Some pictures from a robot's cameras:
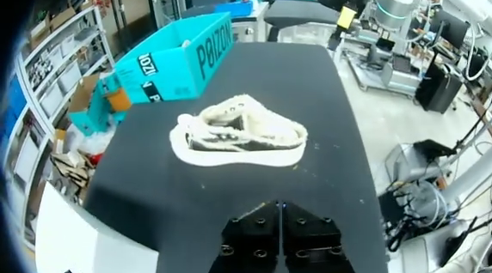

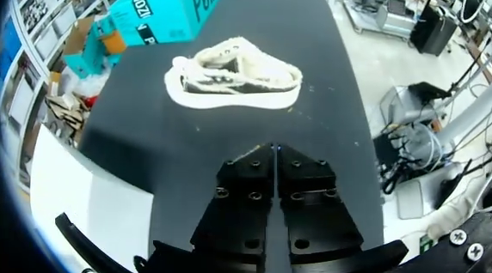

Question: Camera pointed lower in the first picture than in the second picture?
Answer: No

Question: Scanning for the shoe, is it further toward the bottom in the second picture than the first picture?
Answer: No

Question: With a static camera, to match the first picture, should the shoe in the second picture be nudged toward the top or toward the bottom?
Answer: Toward the bottom

